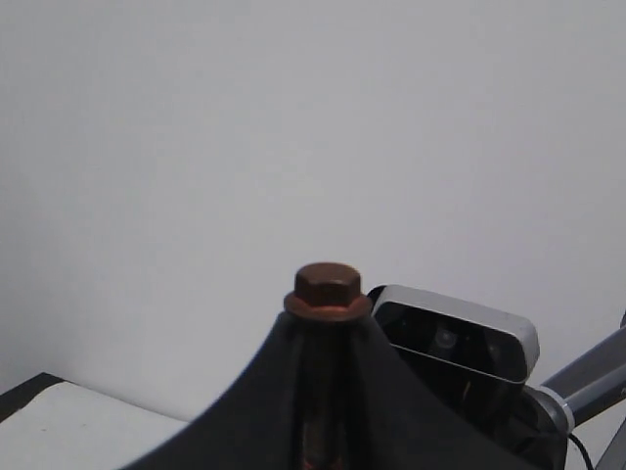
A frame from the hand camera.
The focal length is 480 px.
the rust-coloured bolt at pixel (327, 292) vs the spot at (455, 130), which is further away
spot at (455, 130)
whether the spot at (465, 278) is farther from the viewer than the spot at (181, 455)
Yes
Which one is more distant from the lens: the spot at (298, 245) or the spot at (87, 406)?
spot at (87, 406)
